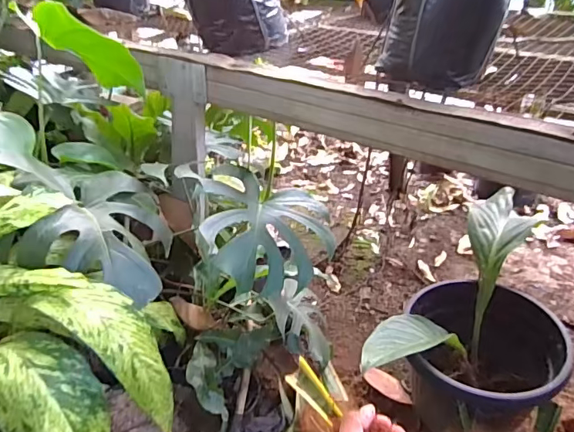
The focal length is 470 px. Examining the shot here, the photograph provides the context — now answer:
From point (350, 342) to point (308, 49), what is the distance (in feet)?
2.43

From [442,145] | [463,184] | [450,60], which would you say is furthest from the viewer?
[463,184]

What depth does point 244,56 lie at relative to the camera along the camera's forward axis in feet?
3.31

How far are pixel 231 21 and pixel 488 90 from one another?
511 mm

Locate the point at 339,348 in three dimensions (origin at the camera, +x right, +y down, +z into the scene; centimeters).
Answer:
(14.3, 35.7, 122.8)

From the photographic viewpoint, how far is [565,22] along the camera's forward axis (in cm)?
118.6

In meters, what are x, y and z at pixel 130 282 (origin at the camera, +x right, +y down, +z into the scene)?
(-0.236, 0.103, 0.721)

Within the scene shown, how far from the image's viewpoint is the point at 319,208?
87.2 cm

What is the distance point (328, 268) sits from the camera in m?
1.48

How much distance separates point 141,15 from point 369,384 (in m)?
1.22

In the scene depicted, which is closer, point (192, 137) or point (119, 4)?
point (192, 137)

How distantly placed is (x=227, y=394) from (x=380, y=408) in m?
0.35

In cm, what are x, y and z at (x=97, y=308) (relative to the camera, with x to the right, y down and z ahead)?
(-26.1, 13.0, 65.8)

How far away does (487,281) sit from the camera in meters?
1.03

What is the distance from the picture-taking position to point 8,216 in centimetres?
69.4

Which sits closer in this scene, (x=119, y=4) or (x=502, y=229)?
(x=502, y=229)

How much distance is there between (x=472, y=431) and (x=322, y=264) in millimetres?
750

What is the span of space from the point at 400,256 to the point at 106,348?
1095 millimetres

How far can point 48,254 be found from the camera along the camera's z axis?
72.9 cm

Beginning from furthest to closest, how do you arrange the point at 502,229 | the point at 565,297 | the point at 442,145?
the point at 565,297 > the point at 502,229 > the point at 442,145

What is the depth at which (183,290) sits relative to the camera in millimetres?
1089

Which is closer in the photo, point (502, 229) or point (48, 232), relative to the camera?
point (48, 232)

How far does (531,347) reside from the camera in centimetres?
99.2
